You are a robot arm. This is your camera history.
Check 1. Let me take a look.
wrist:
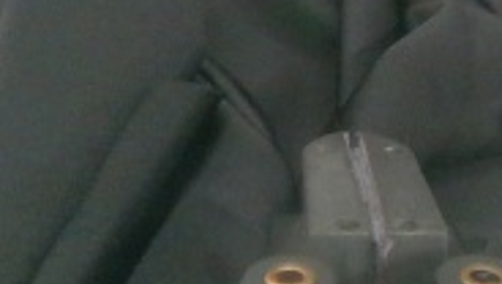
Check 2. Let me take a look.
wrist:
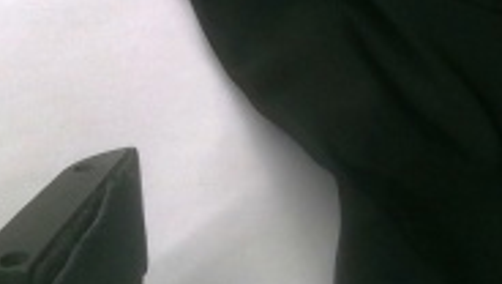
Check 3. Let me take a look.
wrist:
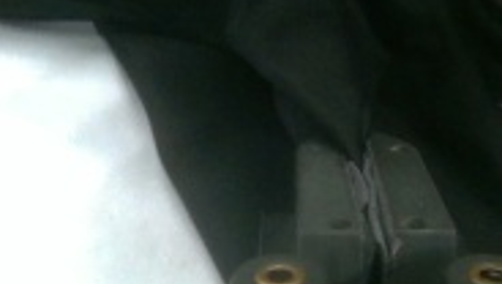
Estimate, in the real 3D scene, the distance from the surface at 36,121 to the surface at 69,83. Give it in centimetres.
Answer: 1.4 cm
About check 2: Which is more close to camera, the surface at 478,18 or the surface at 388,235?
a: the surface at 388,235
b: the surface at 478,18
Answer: a: the surface at 388,235
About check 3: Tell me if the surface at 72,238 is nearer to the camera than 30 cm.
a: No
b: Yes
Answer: b: Yes
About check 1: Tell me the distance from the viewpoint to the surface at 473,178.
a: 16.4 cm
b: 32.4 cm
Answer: a: 16.4 cm
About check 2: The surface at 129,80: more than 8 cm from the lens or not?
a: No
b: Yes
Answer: b: Yes
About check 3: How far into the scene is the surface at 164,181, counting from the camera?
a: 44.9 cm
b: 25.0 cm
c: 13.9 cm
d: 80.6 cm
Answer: c: 13.9 cm
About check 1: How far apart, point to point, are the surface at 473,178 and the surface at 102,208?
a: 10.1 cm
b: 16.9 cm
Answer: a: 10.1 cm
